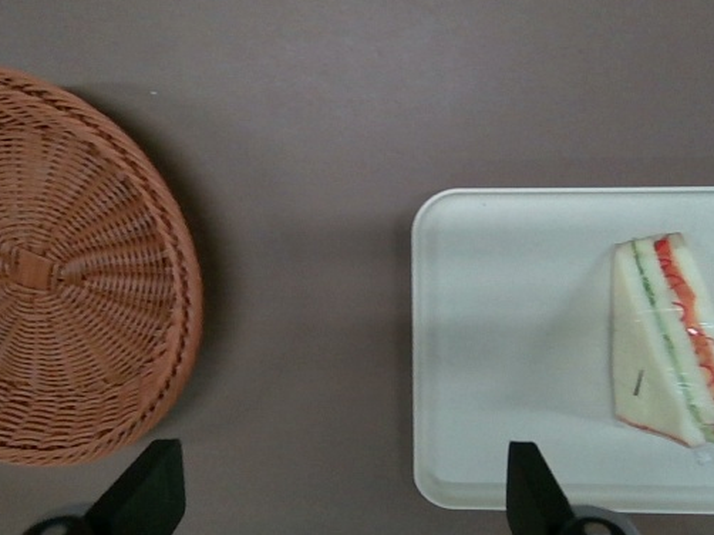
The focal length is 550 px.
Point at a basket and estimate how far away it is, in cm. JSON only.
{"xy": [66, 273], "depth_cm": 42.3}
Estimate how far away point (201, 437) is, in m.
0.47
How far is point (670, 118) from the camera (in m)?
0.38
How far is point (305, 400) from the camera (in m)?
0.45
